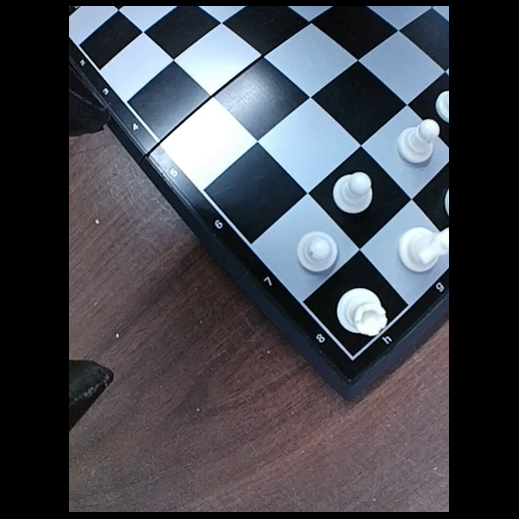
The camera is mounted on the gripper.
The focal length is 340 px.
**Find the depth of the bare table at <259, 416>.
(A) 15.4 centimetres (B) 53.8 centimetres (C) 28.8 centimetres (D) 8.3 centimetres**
(A) 15.4 centimetres

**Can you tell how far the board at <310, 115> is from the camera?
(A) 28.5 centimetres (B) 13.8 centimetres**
(B) 13.8 centimetres

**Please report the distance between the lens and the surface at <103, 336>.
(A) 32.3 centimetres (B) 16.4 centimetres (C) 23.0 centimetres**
(B) 16.4 centimetres

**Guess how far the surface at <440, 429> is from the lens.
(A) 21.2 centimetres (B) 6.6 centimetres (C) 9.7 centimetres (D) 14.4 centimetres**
(D) 14.4 centimetres

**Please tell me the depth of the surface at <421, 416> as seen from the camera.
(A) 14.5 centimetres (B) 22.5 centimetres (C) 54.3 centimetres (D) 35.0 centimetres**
(A) 14.5 centimetres

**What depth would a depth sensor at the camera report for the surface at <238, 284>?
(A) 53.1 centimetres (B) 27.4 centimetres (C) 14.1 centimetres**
(C) 14.1 centimetres

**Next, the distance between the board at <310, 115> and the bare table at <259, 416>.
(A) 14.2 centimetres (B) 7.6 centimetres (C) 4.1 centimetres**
(A) 14.2 centimetres

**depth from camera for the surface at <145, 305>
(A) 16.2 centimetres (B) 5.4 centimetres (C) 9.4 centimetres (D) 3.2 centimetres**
(A) 16.2 centimetres

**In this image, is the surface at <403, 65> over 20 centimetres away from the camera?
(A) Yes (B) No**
(B) No

